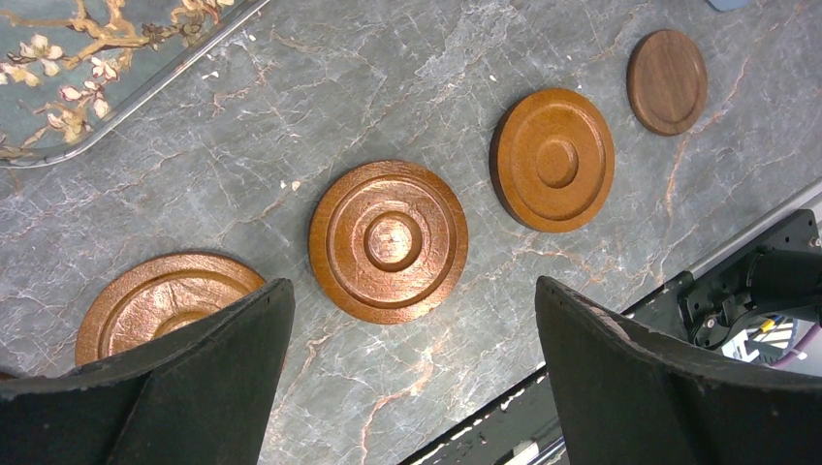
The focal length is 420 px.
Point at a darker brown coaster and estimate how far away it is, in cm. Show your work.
Location: (389, 227)
Edge pixels: (388, 161), (388, 323)
Apparent span = 323 − 161 = 162 px
Real span ≈ 10.7 cm
Depth = focal length × real span ÷ apparent span = 420 × 10.7 ÷ 162 = 27.7 cm
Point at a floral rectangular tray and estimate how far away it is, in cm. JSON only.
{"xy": [95, 52], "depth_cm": 22.1}
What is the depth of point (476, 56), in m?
0.302
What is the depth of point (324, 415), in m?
0.280
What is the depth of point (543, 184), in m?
0.318
